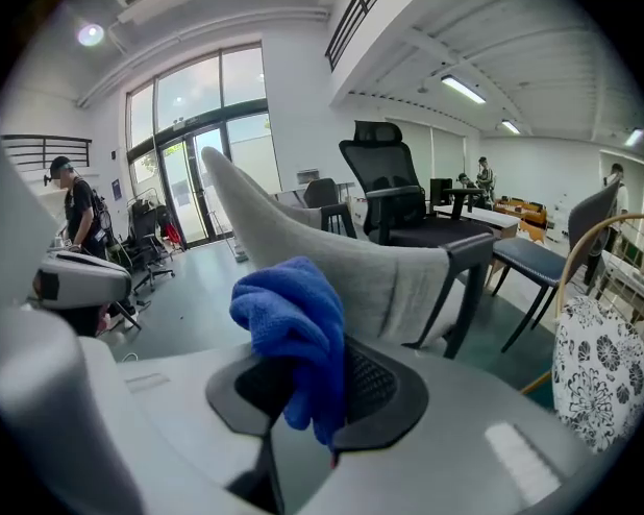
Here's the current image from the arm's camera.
Prompt: Is the cloth near (297,327) more than 0.04 m from where the picture was taken? Format: JSON
Response: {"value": true}

Prompt: Is the black office chair near (386,192) more than 0.2 m from where the picture was taken? Format: JSON
Response: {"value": true}

Prompt: Is the point at (437,186) more than 2 m from where the picture was taken? Format: JSON
Response: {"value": true}

Prompt: Is the point at (419,143) more than 5 m from where the picture was taken? Format: JSON
Response: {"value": false}

